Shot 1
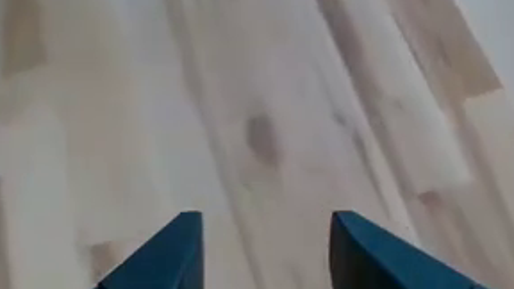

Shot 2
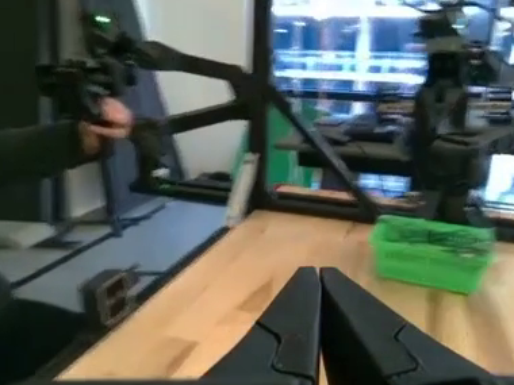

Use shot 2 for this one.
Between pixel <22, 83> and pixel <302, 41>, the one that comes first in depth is pixel <22, 83>.
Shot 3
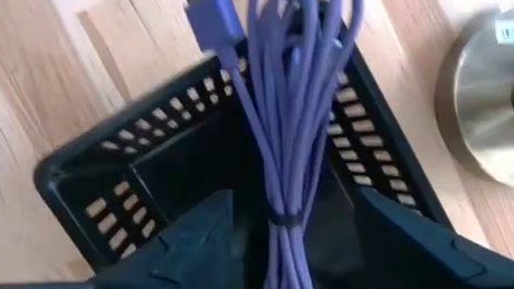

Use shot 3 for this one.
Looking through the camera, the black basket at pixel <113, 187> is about 15cm away.
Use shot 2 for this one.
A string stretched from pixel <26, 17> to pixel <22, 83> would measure 35cm.
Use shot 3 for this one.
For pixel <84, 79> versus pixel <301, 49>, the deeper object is pixel <84, 79>.
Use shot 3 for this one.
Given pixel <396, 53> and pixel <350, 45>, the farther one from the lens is pixel <396, 53>.
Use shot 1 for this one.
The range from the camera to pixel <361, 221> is 10cm.
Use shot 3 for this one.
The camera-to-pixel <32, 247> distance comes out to 17cm.
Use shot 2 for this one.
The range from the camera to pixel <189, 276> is 58cm.
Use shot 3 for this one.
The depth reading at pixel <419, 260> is 7cm.
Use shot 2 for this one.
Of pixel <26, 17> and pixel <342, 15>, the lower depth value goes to pixel <26, 17>.
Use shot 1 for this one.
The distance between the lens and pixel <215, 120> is 35cm.
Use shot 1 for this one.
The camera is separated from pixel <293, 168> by 34cm.
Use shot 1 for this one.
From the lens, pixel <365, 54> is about 38cm away.
